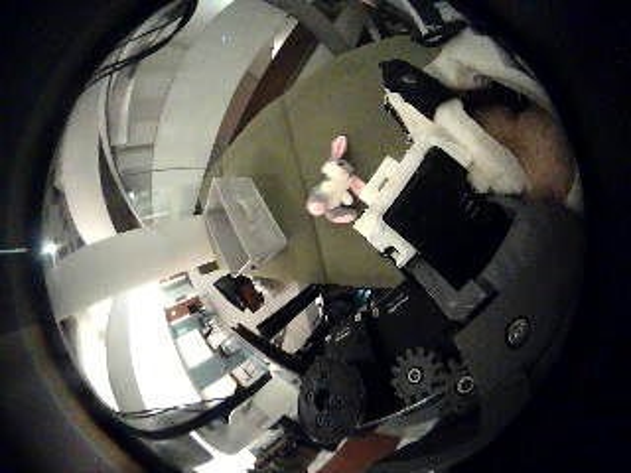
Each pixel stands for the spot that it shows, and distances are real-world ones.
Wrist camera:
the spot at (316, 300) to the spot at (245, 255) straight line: 41.2 centimetres
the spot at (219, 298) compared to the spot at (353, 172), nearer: the spot at (353, 172)
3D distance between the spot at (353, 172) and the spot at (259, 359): 66.1 centimetres
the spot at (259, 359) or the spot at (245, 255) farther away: the spot at (245, 255)
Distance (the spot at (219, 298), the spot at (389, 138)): 455.1 centimetres
